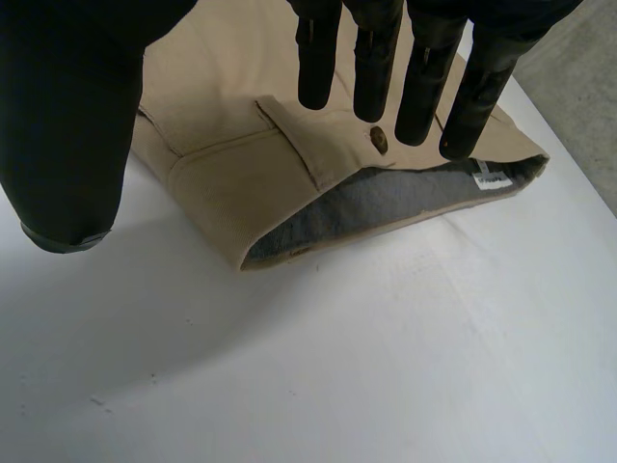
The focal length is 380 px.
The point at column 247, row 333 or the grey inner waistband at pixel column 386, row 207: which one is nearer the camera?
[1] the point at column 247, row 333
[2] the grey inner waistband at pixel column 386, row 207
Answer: 1
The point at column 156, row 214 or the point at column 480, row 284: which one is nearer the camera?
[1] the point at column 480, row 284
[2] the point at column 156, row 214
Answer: 2
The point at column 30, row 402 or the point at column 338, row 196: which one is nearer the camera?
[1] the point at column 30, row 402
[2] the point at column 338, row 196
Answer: 1
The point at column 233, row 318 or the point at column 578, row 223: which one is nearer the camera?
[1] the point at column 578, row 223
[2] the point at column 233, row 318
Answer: 2
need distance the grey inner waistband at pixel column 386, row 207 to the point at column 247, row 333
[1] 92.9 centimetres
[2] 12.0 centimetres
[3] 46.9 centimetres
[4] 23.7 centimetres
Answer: 2
